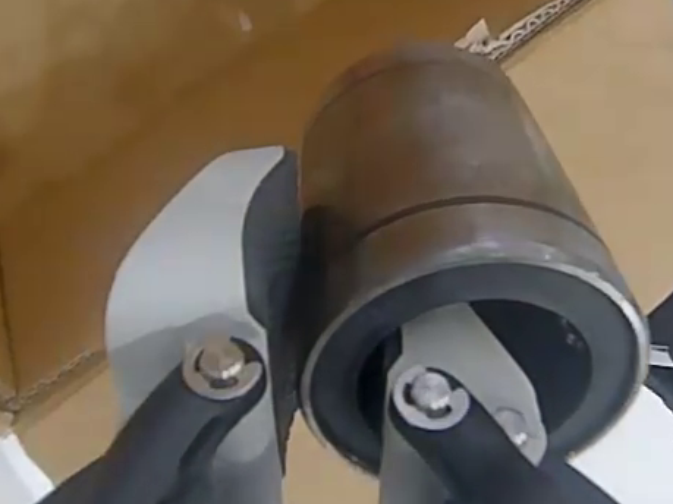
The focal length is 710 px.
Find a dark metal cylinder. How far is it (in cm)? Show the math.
Location: (434, 192)
Opposite edges: (308, 257), (610, 257)
Apparent size = 610 − 308 = 302 px
True size ≈ 4.7 cm
Distance from the camera = focal length × true size / apparent size = 710 × 4.7 / 302 = 11.0 cm
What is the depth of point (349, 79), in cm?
14.8
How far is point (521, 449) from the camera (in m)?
0.088
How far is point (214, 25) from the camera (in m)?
0.372
